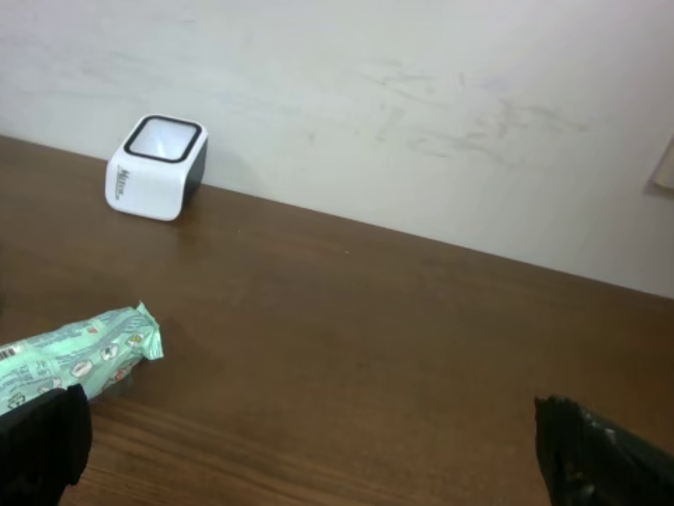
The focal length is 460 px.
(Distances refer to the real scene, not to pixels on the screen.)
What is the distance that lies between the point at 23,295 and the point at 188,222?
20.4 centimetres

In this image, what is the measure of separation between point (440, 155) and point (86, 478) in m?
0.51

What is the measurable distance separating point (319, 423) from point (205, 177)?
0.43 m

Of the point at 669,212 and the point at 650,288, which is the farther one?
the point at 650,288

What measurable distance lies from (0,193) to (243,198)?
0.942 feet

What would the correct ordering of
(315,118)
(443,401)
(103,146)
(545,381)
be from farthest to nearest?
(103,146), (315,118), (545,381), (443,401)

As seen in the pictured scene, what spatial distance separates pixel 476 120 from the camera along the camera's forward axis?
569mm

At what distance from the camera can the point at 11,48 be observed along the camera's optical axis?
0.58 m

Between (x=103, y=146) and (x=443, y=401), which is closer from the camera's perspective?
(x=443, y=401)

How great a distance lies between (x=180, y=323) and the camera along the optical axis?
14.61 inches

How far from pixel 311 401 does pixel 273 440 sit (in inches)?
1.84

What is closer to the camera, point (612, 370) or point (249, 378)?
point (249, 378)

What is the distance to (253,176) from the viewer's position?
630mm

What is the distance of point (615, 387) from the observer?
0.44 metres

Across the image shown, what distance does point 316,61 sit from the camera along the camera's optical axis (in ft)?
1.82

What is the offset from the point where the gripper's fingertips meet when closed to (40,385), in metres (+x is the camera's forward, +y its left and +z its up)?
(0.156, 0.165, -0.042)

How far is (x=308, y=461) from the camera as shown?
0.941 feet

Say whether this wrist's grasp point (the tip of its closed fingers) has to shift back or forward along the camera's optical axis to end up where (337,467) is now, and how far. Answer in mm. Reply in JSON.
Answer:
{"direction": "forward", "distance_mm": 195}

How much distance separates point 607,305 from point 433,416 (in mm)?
354

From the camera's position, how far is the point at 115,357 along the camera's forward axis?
27.2 centimetres

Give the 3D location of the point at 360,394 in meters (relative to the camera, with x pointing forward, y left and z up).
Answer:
(0.351, -0.017, -0.108)

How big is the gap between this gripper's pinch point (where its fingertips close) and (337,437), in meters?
0.23

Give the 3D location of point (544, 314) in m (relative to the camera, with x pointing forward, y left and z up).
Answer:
(0.528, -0.231, -0.068)

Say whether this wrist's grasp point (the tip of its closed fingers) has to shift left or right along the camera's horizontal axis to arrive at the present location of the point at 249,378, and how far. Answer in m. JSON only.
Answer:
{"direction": "left", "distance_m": 0.058}

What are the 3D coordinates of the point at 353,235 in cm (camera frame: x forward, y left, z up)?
(59.5, -2.0, 2.3)

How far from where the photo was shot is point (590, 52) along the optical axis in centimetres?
52.5

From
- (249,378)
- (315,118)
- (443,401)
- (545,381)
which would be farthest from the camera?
(315,118)
